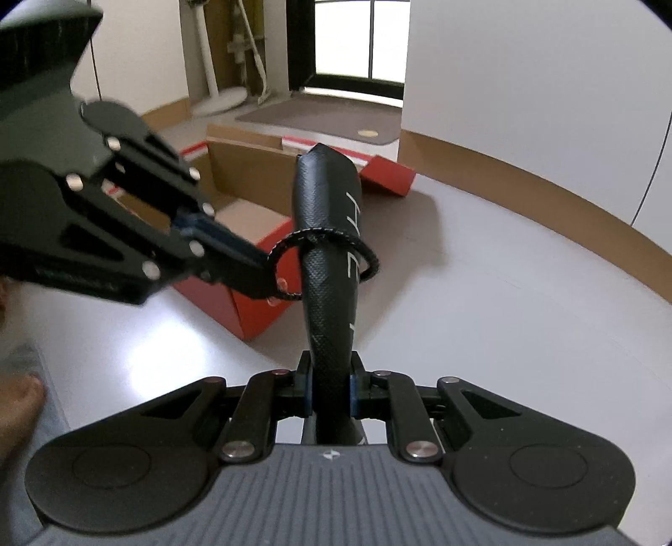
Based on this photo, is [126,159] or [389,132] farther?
[389,132]

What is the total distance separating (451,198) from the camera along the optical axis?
50.1 cm

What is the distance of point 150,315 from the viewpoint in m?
0.323

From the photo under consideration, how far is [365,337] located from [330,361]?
21.9 cm

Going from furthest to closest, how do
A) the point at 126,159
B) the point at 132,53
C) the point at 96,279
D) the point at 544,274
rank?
the point at 132,53, the point at 544,274, the point at 126,159, the point at 96,279

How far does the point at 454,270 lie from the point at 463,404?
0.340 metres

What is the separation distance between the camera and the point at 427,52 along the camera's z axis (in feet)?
1.246

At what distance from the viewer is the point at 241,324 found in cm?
27.8

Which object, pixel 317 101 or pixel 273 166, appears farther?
pixel 317 101

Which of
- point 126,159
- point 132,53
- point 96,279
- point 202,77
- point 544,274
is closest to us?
point 96,279

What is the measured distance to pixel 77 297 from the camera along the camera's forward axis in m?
0.338

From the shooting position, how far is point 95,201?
92mm

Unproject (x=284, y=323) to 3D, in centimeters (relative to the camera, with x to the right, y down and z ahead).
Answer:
(-4.9, 4.8, 32.2)

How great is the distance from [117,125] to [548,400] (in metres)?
0.418

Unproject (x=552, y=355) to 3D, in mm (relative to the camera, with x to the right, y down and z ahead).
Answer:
(258, 91, 284)

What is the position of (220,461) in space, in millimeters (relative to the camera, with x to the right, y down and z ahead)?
(-20, 33, 47)

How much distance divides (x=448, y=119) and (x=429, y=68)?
9.2 cm

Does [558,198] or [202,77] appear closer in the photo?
[558,198]

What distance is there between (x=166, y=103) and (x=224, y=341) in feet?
3.372

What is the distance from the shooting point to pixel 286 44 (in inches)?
39.49

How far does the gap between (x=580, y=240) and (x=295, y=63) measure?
1.187 meters

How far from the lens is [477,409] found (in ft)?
0.222

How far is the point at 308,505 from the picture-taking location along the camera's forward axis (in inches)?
1.46
